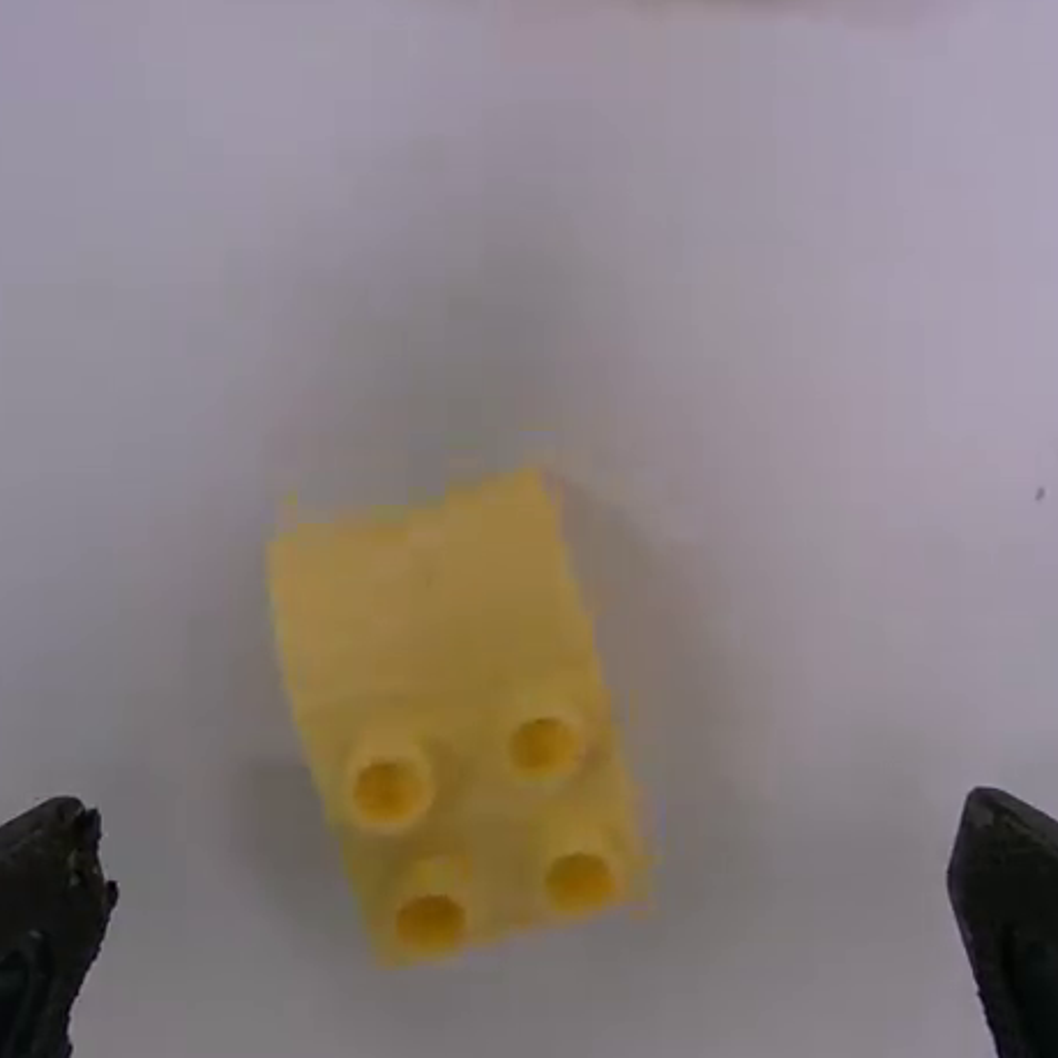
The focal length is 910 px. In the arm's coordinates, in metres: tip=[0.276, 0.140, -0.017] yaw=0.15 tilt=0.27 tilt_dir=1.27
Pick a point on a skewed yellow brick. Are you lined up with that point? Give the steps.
Skewed yellow brick: at (455, 669)
Spot straight below the gripper: (528, 846)
Gap right in the picture ≈ -0.007 m
Gap up in the picture ≈ 0.021 m
Picture right, in the arm's axes = (cos(yaw), sin(yaw)) = (cos(0.15), sin(0.15)) = (0.989, 0.149)
Picture up, in the arm's axes = (-sin(yaw), cos(yaw)) = (-0.149, 0.989)
Move = gap right × picture right + gap up × picture up = -0.007 × (0.989, 0.149) + 0.021 × (-0.149, 0.989) = (-0.010, 0.020) m
Goal = tip + move = (0.276, 0.140) + (-0.010, 0.020) = (0.266, 0.160) m
Distance to move = √((-0.010)² + 0.020²) = 0.022 m
Lined up (within 0.02 m)? 0.022 ≥ 0.02, so no
